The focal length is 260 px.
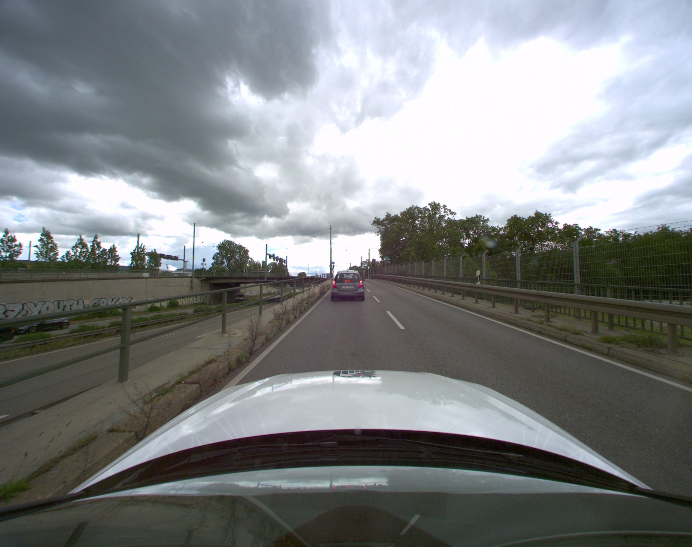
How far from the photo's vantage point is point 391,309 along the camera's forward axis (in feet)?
34.4

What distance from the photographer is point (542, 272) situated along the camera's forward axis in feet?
27.5

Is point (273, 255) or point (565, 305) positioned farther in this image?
point (273, 255)

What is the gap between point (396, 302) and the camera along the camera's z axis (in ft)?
41.8

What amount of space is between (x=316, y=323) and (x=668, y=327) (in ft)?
25.4

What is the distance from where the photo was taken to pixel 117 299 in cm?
3844

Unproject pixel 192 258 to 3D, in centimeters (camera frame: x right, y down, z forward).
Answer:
(-3478, -294, 5695)

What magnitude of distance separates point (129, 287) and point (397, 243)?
142 feet

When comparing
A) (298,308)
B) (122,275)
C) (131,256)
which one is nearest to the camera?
(298,308)

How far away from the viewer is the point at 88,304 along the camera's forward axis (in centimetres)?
3400

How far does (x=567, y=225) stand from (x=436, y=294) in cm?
6961

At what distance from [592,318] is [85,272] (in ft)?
208

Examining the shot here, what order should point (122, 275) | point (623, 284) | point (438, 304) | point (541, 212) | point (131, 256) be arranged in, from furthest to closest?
point (541, 212) > point (131, 256) > point (122, 275) > point (438, 304) > point (623, 284)

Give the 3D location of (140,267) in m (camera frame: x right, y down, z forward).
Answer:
(-45.30, -0.95, 55.71)

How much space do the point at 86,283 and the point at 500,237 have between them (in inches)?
3085

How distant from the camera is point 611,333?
5576mm

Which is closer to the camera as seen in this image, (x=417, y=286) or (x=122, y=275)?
(x=417, y=286)

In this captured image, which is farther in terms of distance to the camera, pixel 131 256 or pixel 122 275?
pixel 131 256

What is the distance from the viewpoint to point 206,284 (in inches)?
2485

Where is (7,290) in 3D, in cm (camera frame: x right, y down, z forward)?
(-3427, 180, 2585)

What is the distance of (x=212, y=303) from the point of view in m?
61.3

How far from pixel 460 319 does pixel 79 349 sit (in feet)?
75.0

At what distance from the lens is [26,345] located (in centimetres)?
1562
